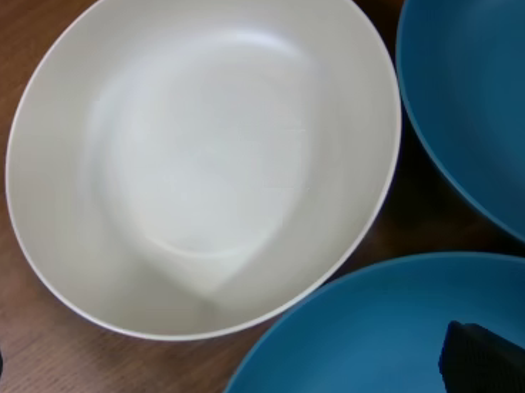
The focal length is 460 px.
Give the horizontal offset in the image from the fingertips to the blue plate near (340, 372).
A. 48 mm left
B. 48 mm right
B. 48 mm right
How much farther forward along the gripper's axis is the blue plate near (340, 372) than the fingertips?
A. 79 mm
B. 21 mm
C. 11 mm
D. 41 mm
A. 79 mm
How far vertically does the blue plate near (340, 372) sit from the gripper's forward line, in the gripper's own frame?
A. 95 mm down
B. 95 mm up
A. 95 mm down
